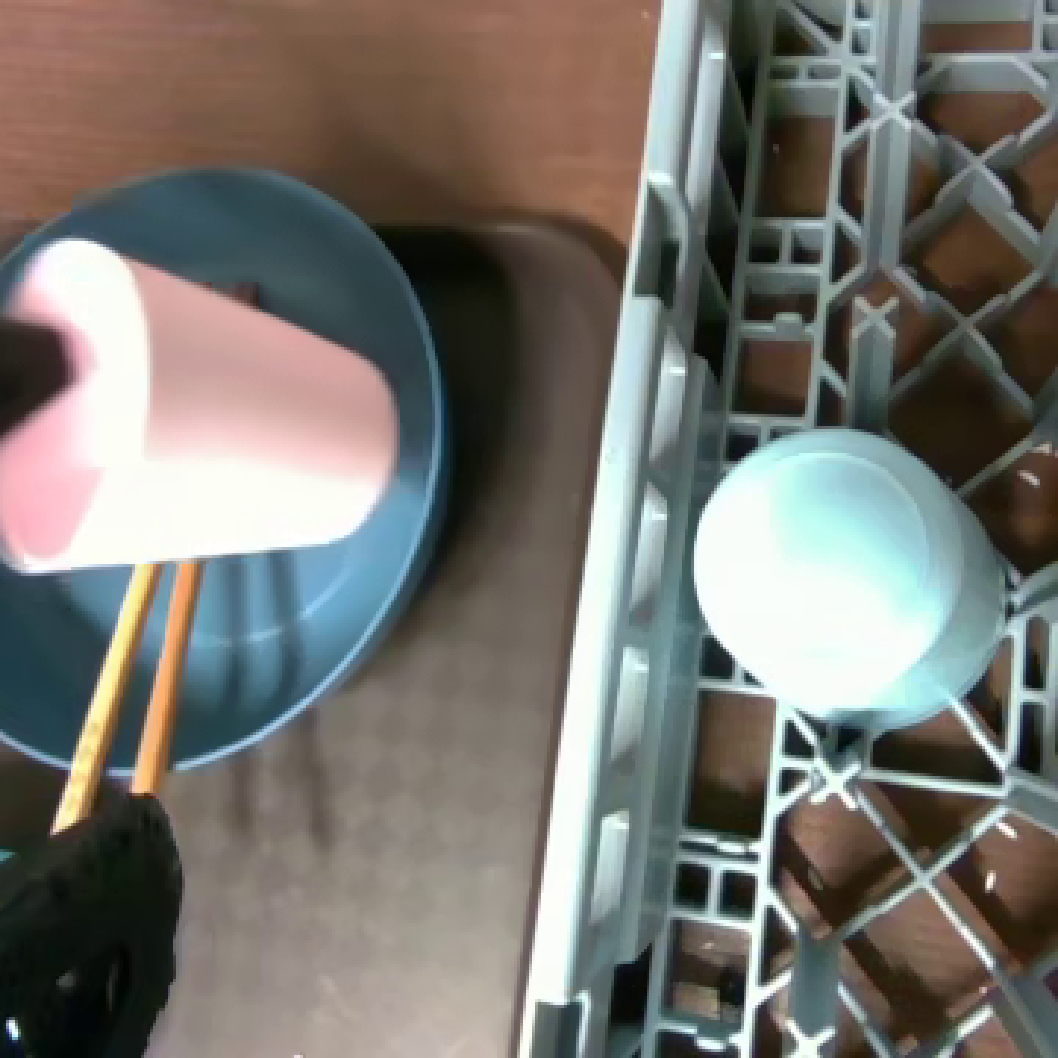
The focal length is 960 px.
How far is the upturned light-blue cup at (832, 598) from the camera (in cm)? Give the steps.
Physical size: about 5.6 cm
Edge pixels: (759, 681), (939, 479)
Apparent size = sqrt((939 - 759)^2 + (681 - 479)^2) = 271 px
Depth = focal length * physical size / apparent size = 960 * 5.6 / 271 = 19.8 cm
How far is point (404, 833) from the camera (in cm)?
31.6
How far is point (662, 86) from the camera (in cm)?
23.5
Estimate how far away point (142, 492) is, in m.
0.227
